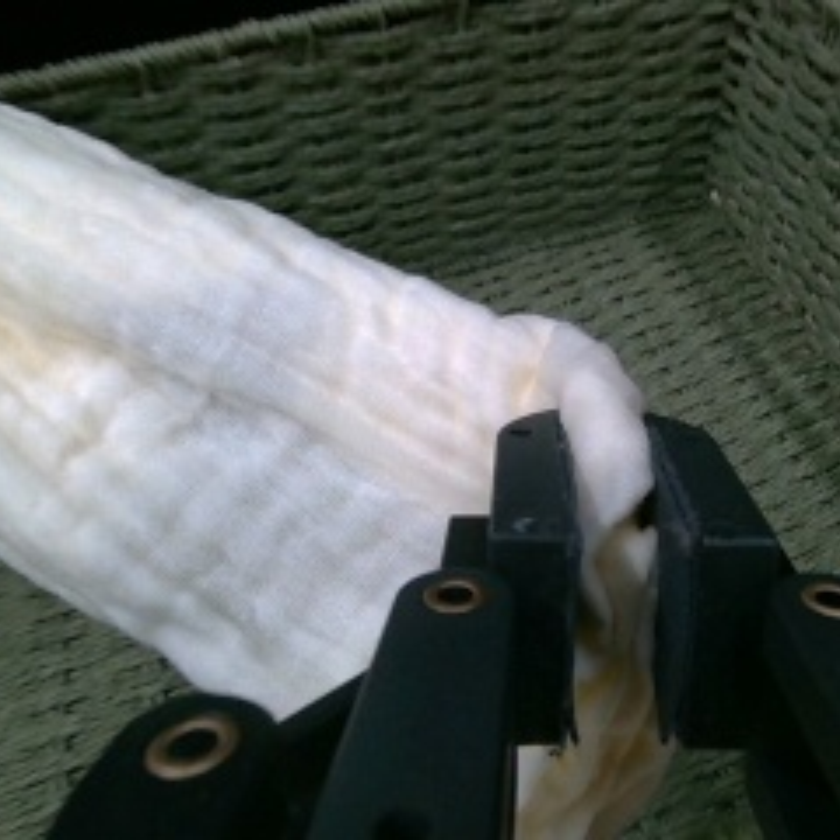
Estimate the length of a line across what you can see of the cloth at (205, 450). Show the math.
Actual size ~ 5.9 cm
Edge pixels: (125, 630), (305, 231)
Apparent size = sqrt((305 - 125)**2 + (630 - 231)**2) = 438 px
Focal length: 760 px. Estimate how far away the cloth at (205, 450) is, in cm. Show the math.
Depth = focal length * actual size / apparent size = 760 * 5.9 / 438 = 10.2 cm
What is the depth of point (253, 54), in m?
0.246
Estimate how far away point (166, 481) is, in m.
0.095
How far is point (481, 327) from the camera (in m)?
0.108
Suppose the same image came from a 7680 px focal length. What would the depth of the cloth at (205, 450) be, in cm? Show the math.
Depth = focal length * actual size / apparent size = 7680 * 5.9 / 438 = 103.5 cm
